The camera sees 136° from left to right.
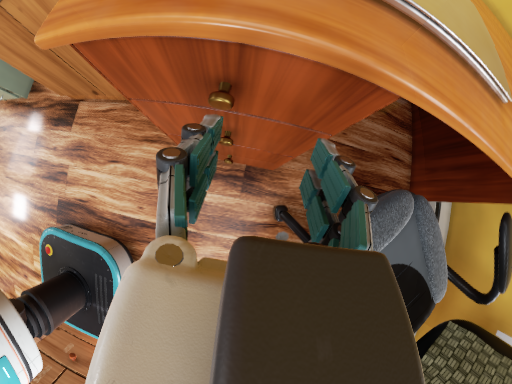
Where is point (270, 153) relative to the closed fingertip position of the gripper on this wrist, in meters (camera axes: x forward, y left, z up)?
(0.374, -0.029, 0.076)

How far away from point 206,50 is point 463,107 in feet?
0.81

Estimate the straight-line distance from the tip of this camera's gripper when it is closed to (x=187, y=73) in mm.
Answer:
138

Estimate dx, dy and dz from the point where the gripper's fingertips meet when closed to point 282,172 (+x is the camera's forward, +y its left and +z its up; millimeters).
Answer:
(735, -103, 62)

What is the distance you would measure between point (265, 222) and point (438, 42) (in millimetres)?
811

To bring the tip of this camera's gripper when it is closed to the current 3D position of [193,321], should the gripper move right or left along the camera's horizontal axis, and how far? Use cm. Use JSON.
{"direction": "left", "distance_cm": 1.9}

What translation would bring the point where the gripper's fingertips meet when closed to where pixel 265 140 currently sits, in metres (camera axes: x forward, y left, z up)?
(0.265, -0.013, 0.082)

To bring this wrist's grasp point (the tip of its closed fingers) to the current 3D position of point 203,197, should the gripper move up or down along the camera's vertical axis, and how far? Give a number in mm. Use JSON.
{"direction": "down", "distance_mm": 22}

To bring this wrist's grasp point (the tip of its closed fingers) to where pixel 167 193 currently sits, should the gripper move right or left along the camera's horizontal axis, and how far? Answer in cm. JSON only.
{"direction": "left", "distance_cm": 3.8}

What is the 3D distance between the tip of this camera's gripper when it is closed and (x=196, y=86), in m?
0.15

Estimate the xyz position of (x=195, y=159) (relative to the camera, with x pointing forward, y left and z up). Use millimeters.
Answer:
(97, 28, 15)

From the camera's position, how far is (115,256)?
653 millimetres

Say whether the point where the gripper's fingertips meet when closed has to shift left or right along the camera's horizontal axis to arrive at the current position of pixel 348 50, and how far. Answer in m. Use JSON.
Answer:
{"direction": "right", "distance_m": 0.057}

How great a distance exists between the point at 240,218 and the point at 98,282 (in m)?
0.63

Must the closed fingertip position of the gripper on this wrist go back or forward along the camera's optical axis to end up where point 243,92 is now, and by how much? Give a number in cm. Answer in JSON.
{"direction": "forward", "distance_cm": 7.7}

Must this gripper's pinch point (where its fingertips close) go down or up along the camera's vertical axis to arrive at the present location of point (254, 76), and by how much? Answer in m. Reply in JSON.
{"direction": "up", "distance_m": 0.093}

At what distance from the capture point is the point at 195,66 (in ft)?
0.59

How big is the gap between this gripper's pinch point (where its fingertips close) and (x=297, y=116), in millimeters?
150

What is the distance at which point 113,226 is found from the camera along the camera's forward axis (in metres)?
0.80

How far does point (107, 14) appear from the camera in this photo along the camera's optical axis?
0.10m
